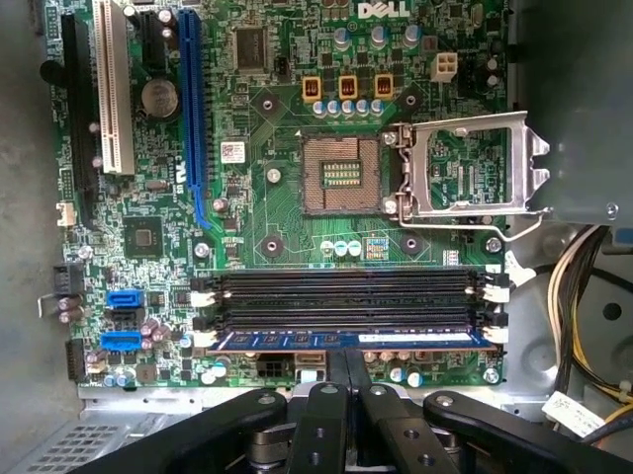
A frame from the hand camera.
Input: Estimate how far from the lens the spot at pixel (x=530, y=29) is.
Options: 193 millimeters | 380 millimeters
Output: 193 millimeters
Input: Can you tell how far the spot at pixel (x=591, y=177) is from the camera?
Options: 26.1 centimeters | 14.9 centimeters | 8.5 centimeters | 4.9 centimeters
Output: 14.9 centimeters
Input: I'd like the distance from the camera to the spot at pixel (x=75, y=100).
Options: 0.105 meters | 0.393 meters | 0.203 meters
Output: 0.203 meters
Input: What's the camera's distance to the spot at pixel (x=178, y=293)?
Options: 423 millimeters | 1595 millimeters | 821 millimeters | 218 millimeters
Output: 218 millimeters
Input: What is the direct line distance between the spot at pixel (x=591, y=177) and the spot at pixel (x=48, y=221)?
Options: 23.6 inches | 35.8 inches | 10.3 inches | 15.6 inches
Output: 10.3 inches
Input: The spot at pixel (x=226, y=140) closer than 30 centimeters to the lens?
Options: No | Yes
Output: Yes
